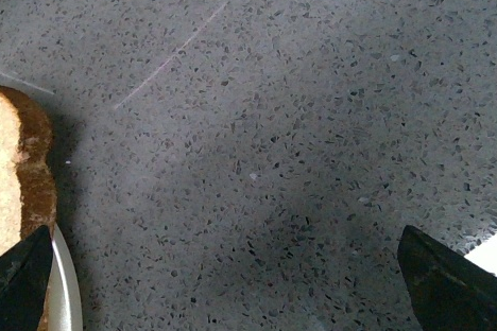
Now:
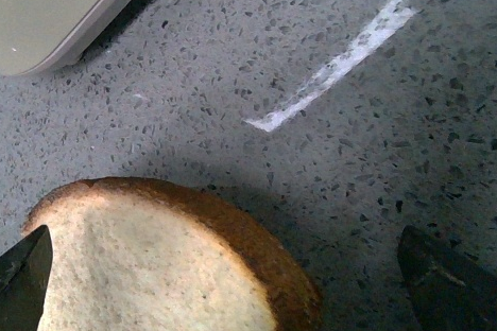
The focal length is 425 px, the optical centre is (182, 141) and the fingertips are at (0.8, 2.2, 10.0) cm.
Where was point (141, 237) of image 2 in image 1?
out of view
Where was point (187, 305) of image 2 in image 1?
out of view
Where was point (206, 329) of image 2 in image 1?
out of view
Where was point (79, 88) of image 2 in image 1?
out of view
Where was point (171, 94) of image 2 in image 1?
[4, 53]
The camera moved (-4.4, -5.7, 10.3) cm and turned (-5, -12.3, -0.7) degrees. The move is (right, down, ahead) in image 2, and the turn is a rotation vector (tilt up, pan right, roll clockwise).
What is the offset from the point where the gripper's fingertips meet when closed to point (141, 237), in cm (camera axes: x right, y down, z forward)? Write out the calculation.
Same point in image 1: out of view, so can't triangulate
Estimated depth ≈ 10.3 cm
Right of the camera = (x - centre x) * depth / focal length = (141 - 182) * 10.3 / 425 = -1.0 cm
Down from the camera = (y - centre y) * depth / focal length = (237 - 141) * 10.3 / 425 = 2.3 cm
From the fingertips = (right, down, depth) - fingertips = (-1.0, 2.3, 10.3) - (0.8, 2.2, 10.0) = (-1.8, 0.1, 0.3) cm
Would the fingertips close on that exact spot? yes
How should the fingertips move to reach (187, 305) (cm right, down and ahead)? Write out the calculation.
Same point in image 1: out of view, so can't triangulate
Estimated depth ≈ 9.4 cm
Right of the camera = (x - centre x) * depth / focal length = (187 - 182) * 9.4 / 425 = 0.1 cm
Down from the camera = (y - centre y) * depth / focal length = (305 - 141) * 9.4 / 425 = 3.6 cm
From the fingertips = (right, down, depth) - fingertips = (0.1, 3.6, 9.4) - (0.8, 2.2, 10.0) = (-0.7, 1.4, -0.6) cm
Would the fingertips close on that exact spot? yes
